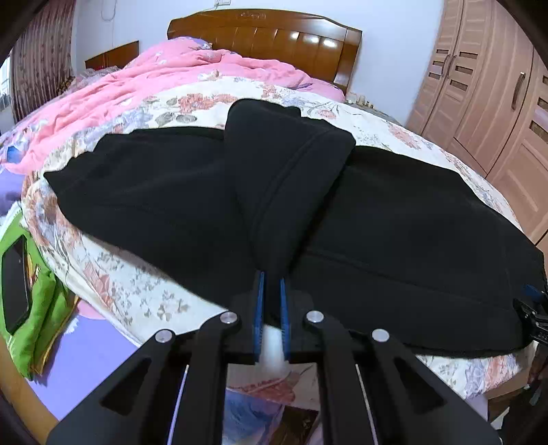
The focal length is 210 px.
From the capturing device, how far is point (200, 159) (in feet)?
0.620

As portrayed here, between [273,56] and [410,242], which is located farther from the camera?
[273,56]

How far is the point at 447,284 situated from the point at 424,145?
1.340 feet

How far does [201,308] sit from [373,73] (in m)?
1.874

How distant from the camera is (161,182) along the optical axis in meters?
0.160

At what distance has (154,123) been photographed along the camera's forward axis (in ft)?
0.860

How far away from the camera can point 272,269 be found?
4.92 inches

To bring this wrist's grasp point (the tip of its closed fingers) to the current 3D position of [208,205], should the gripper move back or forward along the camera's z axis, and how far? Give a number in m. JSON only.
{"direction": "forward", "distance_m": 0.022}

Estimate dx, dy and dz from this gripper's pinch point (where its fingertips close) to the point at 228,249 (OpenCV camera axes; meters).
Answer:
(-0.029, -0.020, 0.006)

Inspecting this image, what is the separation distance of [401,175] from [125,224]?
283mm

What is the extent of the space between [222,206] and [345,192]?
0.111 meters

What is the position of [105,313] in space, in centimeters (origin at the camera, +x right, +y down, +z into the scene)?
(-12.4, 6.5, 10.9)

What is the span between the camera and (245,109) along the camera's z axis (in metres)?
0.220

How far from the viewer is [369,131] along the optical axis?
347 millimetres

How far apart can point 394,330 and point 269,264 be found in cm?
9.4

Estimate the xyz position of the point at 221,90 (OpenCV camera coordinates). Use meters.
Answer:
(-0.115, -0.304, 0.392)

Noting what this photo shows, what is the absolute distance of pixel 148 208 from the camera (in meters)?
0.141

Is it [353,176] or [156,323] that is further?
[353,176]

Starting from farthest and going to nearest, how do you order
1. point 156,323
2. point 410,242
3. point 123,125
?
point 123,125 → point 410,242 → point 156,323

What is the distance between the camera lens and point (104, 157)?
18.1 centimetres

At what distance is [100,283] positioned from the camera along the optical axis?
118 millimetres

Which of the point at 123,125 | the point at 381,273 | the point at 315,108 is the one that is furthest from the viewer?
the point at 315,108

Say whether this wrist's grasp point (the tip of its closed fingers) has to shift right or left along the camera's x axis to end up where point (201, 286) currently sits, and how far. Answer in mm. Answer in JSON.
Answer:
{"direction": "left", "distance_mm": 46}

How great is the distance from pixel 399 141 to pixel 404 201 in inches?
10.23

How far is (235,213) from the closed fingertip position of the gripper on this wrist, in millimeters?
56

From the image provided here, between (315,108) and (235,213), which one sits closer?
(235,213)

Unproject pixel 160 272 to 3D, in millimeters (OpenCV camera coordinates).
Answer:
(-80, 33, 132)
